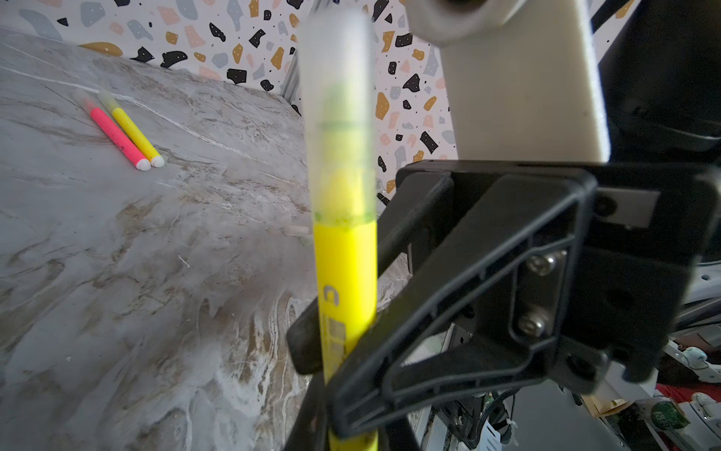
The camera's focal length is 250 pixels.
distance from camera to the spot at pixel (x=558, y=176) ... 7.3 cm
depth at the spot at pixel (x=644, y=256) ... 7.1 cm
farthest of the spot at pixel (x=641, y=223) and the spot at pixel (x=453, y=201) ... the spot at pixel (x=453, y=201)
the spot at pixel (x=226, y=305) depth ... 27.1 cm
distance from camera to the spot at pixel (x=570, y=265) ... 7.4 cm
